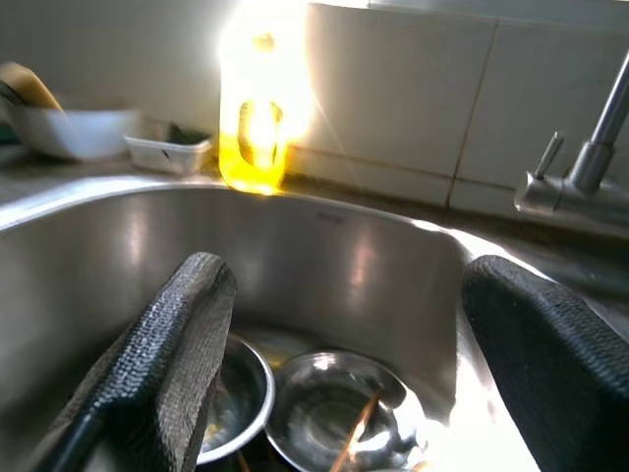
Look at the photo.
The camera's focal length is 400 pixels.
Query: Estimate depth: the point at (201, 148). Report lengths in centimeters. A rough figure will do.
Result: about 44 cm
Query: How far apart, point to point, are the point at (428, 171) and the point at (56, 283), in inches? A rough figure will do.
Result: about 15 in
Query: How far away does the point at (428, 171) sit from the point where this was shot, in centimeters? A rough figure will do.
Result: about 45 cm
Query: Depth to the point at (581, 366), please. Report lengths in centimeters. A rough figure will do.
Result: about 6 cm
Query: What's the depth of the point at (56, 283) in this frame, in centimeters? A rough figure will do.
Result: about 34 cm
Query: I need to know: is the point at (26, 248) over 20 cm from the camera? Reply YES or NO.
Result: YES
